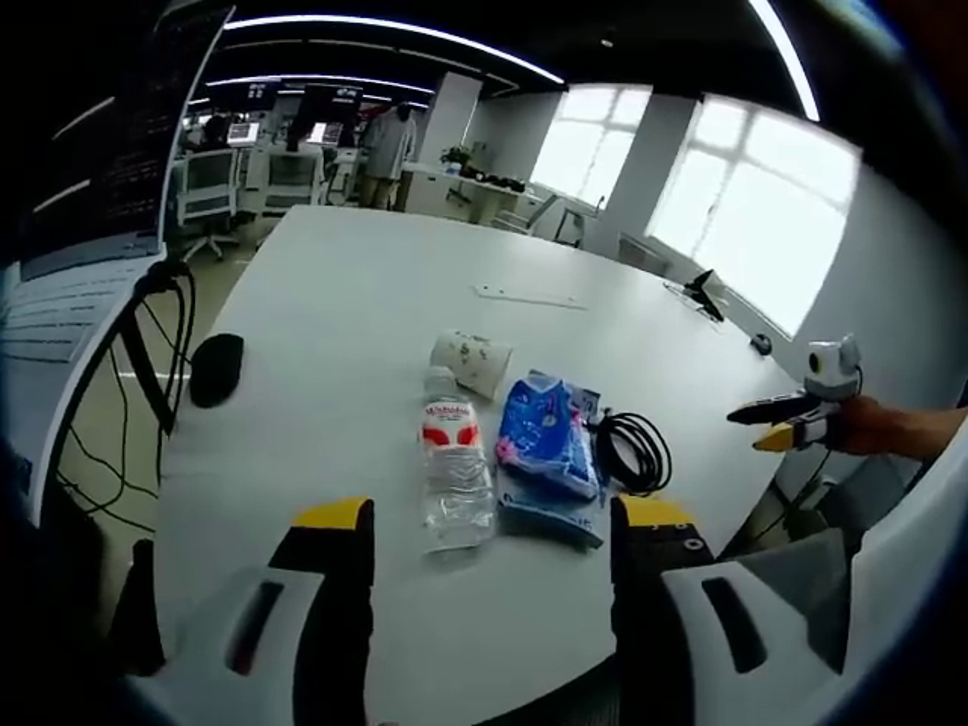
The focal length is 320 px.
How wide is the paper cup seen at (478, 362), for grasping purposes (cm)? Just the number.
5.7
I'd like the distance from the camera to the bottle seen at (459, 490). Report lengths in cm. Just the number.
22.9
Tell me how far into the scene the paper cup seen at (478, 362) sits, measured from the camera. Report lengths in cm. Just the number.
34.2
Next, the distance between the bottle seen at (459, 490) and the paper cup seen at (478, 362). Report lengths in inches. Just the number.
5.9
